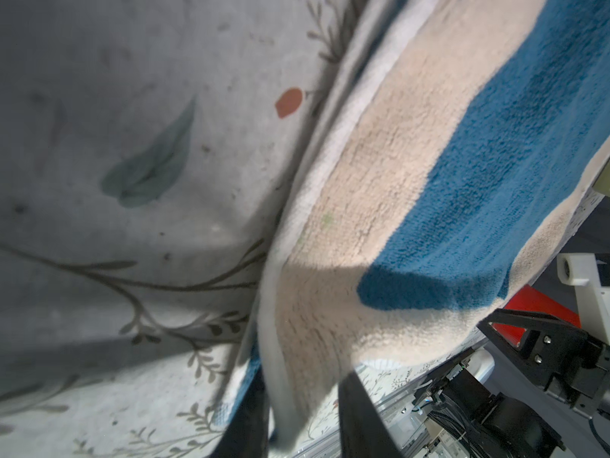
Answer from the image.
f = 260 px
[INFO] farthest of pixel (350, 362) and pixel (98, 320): Pixel (350, 362).
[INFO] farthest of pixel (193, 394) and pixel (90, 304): Pixel (193, 394).
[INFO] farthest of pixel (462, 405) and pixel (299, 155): Pixel (462, 405).
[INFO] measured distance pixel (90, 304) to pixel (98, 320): 6 millimeters.
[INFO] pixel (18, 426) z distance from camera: 68 millimeters.
